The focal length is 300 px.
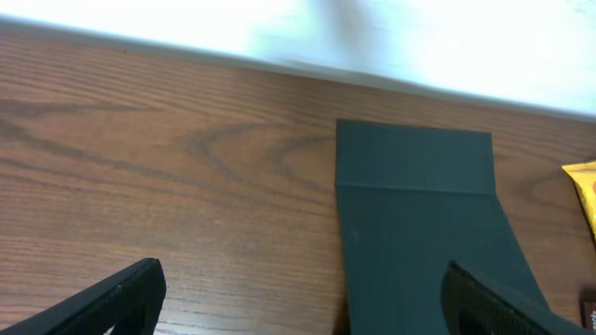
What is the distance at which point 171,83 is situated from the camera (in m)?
0.340

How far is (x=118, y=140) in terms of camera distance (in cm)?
32.1

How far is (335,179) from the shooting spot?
0.345m

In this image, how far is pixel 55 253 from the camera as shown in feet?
0.961

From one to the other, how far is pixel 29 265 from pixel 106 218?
0.258 feet

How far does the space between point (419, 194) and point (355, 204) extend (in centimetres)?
8.1

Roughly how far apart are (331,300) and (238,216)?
0.133 m

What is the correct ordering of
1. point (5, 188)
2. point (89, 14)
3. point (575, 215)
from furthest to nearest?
1. point (575, 215)
2. point (89, 14)
3. point (5, 188)

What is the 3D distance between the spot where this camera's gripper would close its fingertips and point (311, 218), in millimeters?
240

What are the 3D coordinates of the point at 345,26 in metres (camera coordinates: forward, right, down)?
(0.315, 0.047, -0.148)

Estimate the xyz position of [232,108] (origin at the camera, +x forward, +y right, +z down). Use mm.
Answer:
(344, -77, -68)

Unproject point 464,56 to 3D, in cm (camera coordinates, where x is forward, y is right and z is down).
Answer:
(34.0, 18.6, -12.7)

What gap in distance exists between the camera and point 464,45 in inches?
12.72

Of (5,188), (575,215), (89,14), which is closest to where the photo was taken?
(5,188)

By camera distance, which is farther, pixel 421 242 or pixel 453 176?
pixel 453 176

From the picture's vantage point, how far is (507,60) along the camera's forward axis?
339 mm

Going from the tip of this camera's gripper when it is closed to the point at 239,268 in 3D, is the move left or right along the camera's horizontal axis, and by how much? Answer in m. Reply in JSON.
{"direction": "left", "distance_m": 0.062}

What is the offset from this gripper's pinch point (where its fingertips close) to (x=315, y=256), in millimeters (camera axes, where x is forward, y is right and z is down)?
(231, 17, 62)

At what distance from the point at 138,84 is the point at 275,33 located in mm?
163

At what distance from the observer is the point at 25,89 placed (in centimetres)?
31.7

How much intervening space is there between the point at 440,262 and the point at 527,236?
0.479 ft

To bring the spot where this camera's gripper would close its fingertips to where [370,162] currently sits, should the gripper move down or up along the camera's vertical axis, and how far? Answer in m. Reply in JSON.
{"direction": "up", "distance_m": 0.040}

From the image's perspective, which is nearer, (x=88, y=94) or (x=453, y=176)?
(x=88, y=94)

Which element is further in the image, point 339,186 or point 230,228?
point 339,186

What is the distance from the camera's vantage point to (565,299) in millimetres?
357

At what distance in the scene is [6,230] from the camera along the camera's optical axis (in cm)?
29.1

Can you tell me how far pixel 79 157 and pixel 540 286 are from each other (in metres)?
0.539
